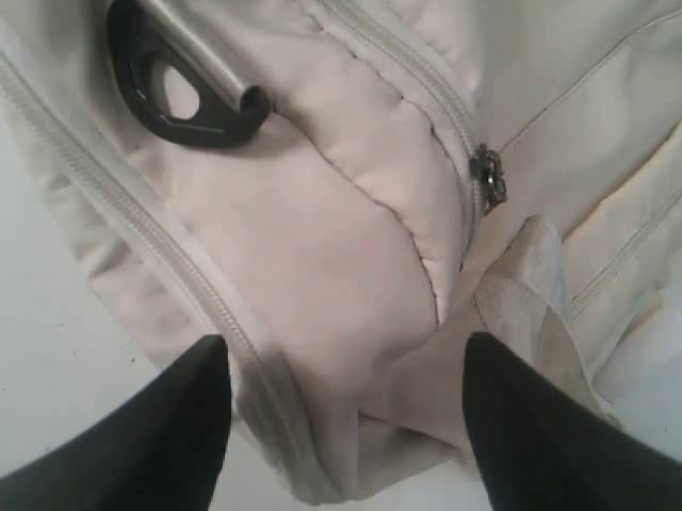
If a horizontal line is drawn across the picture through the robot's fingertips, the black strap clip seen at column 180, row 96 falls above it.
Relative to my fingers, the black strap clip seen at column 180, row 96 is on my left.
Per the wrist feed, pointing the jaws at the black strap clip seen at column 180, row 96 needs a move up.
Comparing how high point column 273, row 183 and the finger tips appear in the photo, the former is higher.
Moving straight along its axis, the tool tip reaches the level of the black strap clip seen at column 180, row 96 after 40 millimetres.
